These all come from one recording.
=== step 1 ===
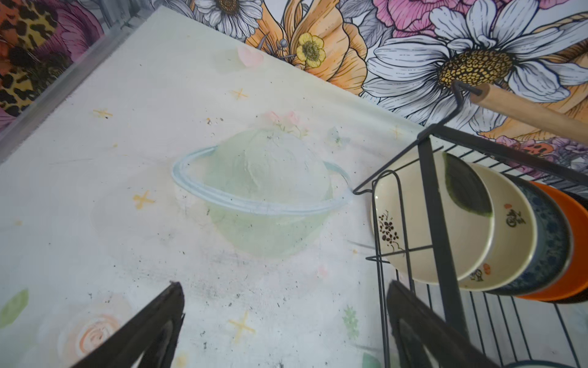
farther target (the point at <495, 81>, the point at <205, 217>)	the point at <495, 81>
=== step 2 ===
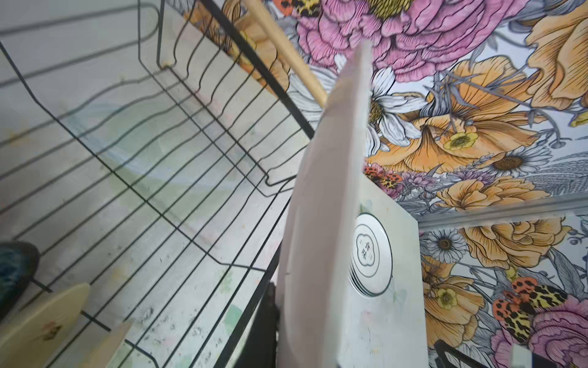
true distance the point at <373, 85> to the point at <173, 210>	44.4 centimetres
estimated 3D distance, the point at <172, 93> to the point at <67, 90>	12.8 centimetres
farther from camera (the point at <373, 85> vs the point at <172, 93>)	the point at <373, 85>
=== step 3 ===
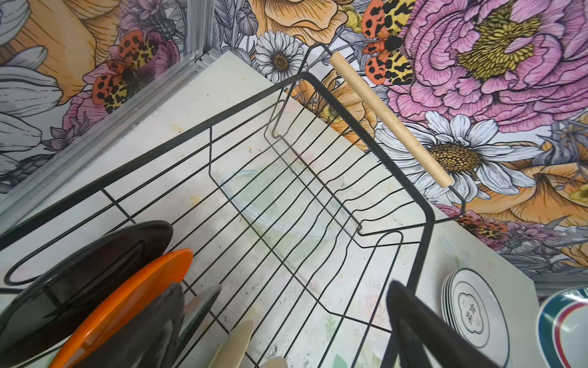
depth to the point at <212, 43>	51.2 centimetres
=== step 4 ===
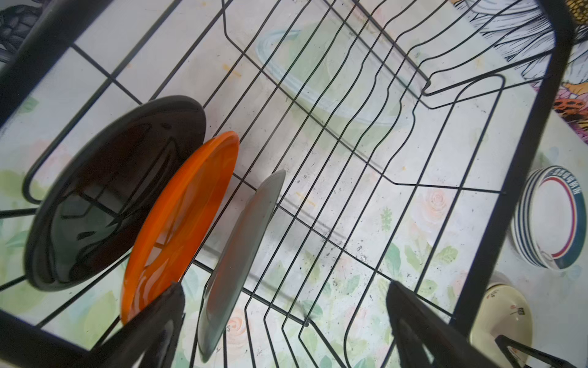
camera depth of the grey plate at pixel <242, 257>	12.2 centimetres
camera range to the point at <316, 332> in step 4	28.6 centimetres
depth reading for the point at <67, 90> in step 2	27.4 centimetres
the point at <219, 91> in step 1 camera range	35.4 centimetres
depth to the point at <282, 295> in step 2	7.5 centimetres
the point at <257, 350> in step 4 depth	26.4 centimetres
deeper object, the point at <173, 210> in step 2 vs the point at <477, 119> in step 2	the point at <477, 119> in step 2
